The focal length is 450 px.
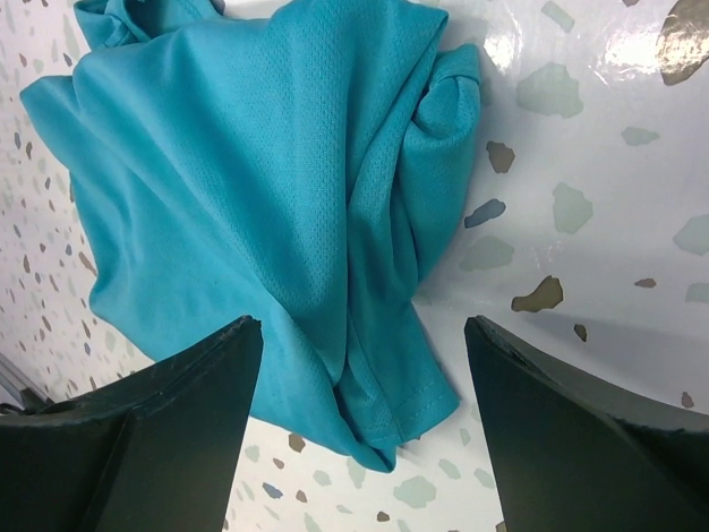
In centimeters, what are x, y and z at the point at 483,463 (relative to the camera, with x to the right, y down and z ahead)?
(5.4, 8.2, 18.2)

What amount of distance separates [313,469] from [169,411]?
0.655 feet

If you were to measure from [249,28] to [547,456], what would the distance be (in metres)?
0.148

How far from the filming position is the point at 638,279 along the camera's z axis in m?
0.129

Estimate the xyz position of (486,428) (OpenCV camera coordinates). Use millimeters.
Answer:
(37, 46, 124)

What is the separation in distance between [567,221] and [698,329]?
0.047 m

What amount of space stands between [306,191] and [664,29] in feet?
0.341

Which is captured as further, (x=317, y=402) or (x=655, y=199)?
(x=317, y=402)

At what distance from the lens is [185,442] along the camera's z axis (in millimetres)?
88

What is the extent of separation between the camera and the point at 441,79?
12.8 centimetres

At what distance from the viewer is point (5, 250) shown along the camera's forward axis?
504 millimetres

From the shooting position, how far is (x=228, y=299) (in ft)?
0.687

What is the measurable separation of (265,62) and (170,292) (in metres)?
0.132

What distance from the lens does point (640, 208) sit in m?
0.124

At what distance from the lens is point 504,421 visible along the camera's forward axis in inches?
4.26

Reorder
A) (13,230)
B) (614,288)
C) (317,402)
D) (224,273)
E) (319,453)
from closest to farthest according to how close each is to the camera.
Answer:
(614,288) → (317,402) → (224,273) → (319,453) → (13,230)

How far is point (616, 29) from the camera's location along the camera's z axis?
11.6cm

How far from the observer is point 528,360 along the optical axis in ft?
0.326

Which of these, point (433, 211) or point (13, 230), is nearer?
point (433, 211)

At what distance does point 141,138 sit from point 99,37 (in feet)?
0.262

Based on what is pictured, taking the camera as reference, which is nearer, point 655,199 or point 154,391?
point 154,391

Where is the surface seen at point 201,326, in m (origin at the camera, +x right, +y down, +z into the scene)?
(-0.076, 0.030, 0.221)

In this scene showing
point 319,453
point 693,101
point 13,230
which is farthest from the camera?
point 13,230
